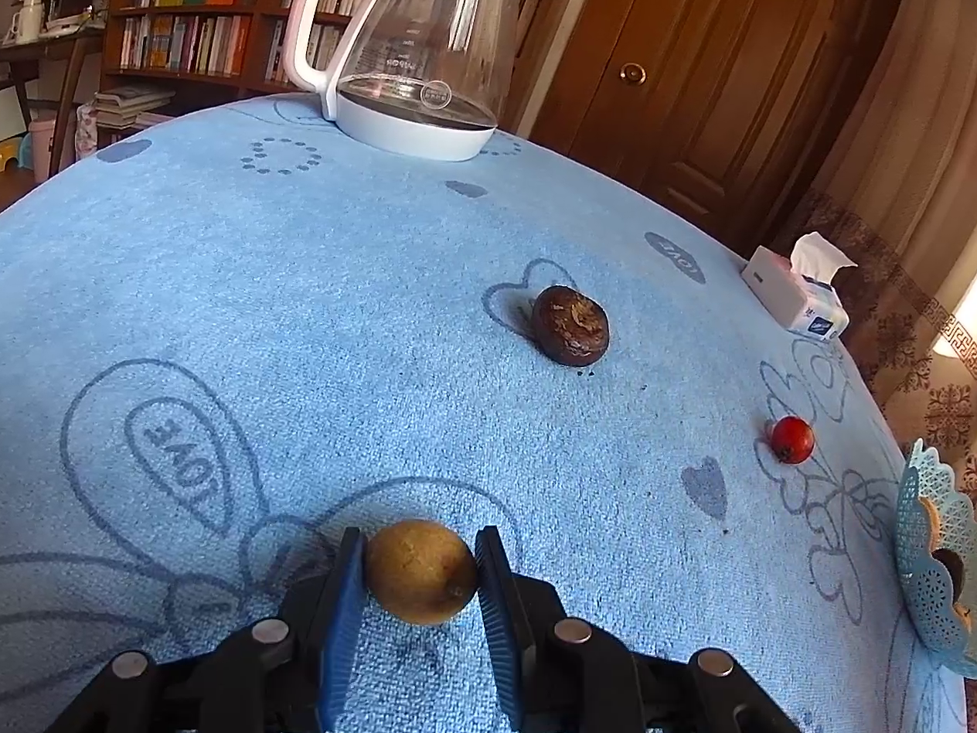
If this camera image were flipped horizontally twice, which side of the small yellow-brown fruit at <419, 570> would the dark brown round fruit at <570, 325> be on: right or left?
right
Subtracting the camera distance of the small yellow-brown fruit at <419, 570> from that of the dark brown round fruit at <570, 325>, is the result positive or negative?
positive
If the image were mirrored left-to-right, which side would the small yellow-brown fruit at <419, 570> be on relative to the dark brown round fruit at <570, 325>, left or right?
right
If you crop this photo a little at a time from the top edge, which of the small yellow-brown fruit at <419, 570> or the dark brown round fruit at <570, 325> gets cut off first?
the dark brown round fruit
